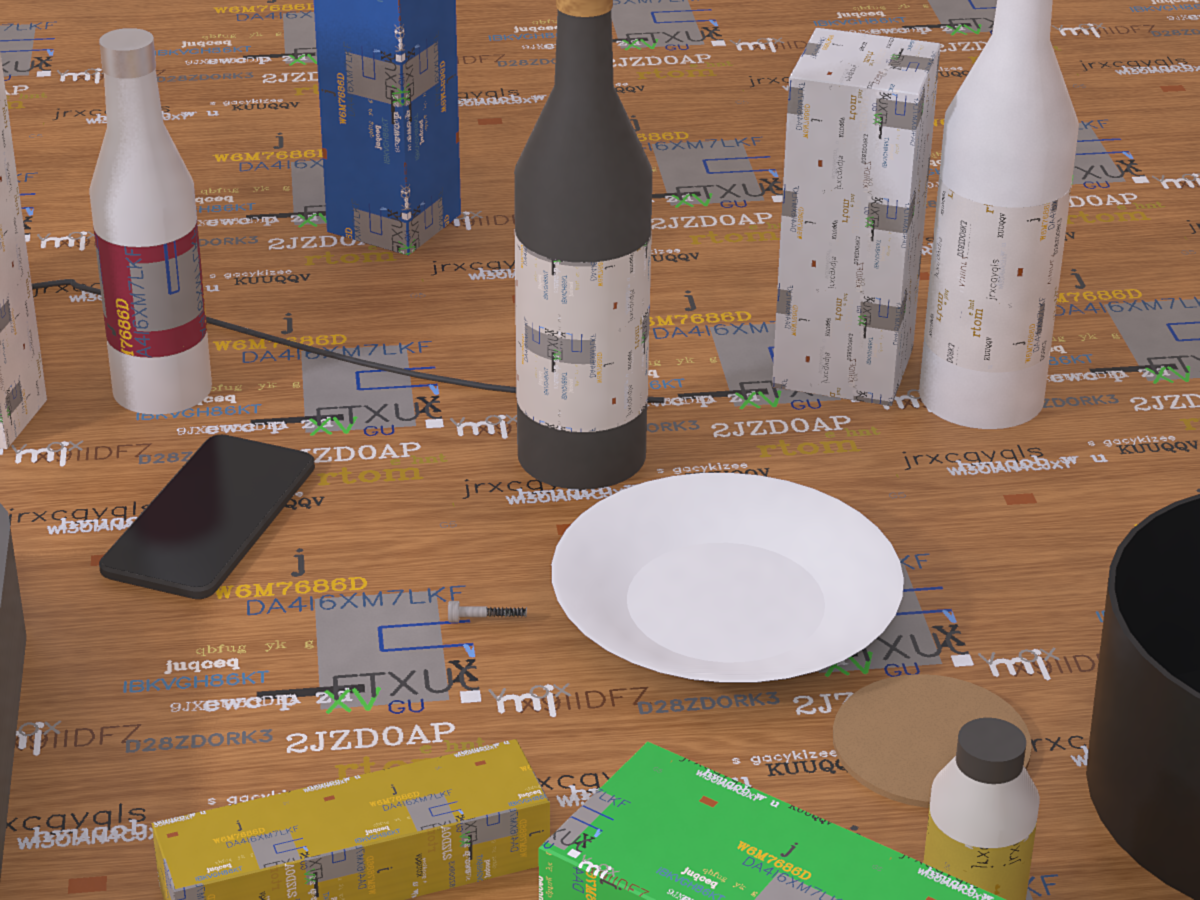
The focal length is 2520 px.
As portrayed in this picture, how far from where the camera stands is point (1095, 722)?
4.003 feet

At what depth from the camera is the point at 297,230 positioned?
1707 millimetres

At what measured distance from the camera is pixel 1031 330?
1.48 metres

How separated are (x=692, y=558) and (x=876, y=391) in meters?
0.20

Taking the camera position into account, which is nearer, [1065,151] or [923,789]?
[923,789]

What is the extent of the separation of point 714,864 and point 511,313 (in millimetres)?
879

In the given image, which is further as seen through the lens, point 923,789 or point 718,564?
point 718,564

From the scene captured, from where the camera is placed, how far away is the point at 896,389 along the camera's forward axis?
1538 millimetres

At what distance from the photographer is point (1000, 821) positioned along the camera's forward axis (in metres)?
1.11

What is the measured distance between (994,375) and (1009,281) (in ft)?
0.21

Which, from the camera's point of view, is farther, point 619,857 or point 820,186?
point 820,186

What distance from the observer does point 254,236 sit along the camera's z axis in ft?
5.58

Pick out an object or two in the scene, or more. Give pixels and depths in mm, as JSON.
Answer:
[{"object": "phone", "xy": [207, 517], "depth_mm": 1412}, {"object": "bottle", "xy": [582, 270], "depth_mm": 1372}]

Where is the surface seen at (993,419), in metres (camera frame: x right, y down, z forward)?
(0.235, -0.018, 1.506)

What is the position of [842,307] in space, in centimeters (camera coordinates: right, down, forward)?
(14.5, -8.5, 150.1)

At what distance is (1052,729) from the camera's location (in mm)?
1278

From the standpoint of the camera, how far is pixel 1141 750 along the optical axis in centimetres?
116.6

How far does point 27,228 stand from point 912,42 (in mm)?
624
